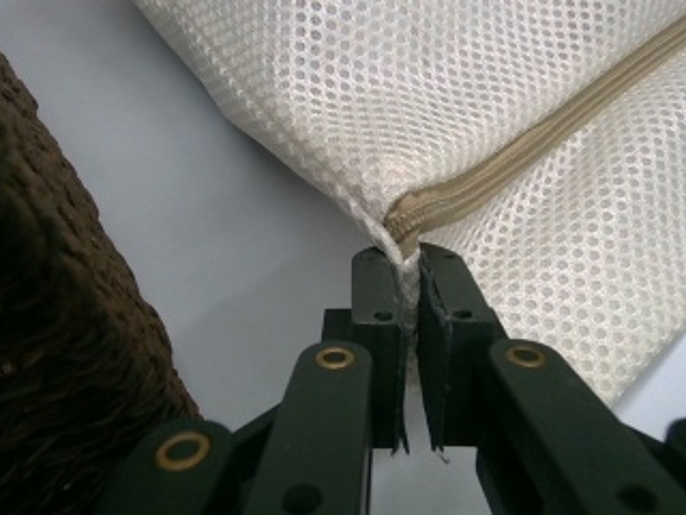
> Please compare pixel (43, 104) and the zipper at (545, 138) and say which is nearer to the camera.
The zipper at (545, 138).
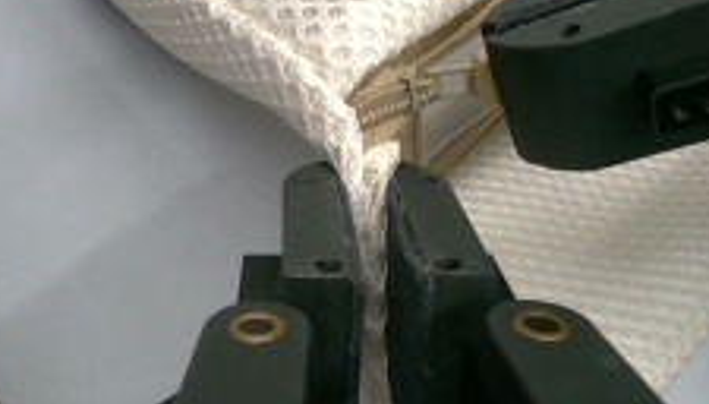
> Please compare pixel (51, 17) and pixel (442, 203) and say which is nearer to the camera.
Pixel (442, 203).
